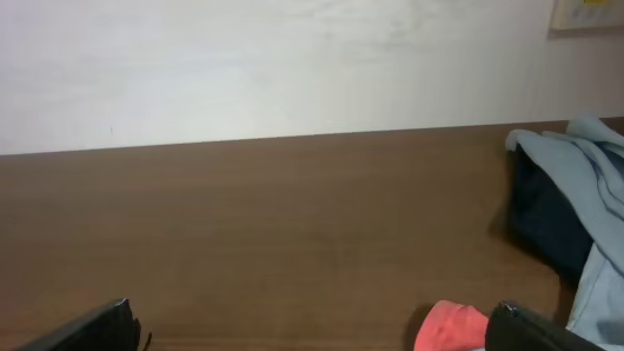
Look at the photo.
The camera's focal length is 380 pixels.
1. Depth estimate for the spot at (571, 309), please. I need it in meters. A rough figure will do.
~0.29 m
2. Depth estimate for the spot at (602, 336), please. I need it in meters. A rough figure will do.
~0.26 m
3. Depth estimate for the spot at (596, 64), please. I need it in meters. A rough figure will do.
~0.57 m
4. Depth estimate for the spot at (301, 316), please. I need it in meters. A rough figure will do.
~0.31 m
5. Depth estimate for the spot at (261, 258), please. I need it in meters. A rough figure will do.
~0.37 m
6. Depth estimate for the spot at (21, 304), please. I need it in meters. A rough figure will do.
~0.34 m
